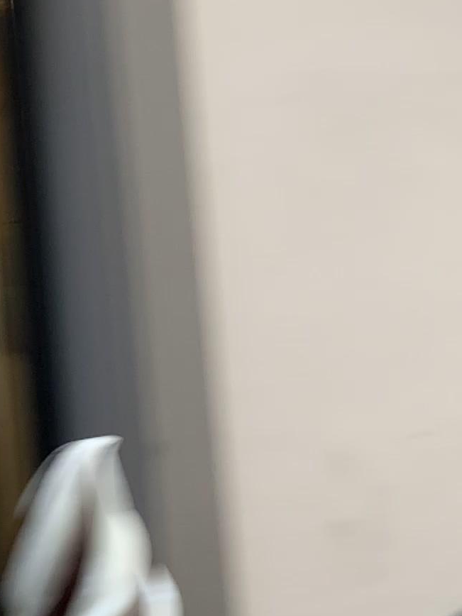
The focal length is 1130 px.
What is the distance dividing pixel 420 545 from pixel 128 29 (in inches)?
44.5

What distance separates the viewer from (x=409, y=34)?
7.25 ft

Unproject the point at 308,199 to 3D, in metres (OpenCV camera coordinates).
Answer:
(0.14, -0.20, 2.06)

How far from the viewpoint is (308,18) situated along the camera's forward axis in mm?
2059

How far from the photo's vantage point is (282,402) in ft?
6.68

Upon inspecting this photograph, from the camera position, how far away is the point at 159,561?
74.5 inches

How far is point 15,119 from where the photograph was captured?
192cm

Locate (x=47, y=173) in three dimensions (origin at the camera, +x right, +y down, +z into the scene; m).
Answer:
(-0.31, -0.23, 1.88)

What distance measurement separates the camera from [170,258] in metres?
1.89

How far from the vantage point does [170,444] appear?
190cm

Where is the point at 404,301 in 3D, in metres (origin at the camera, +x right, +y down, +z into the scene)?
(0.33, -0.01, 2.21)

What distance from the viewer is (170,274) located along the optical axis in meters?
1.89

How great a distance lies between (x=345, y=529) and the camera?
2.13m
